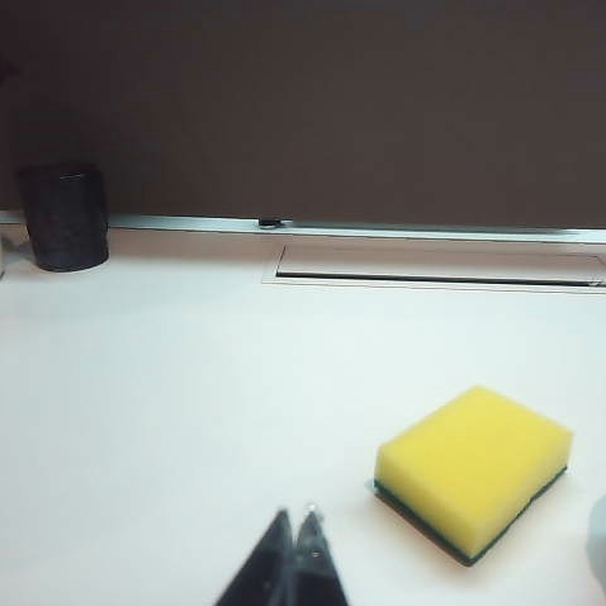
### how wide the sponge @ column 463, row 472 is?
~7.2 centimeters.

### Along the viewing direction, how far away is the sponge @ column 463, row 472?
~30.6 centimeters.

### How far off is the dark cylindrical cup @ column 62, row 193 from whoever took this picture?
~57.9 centimeters.

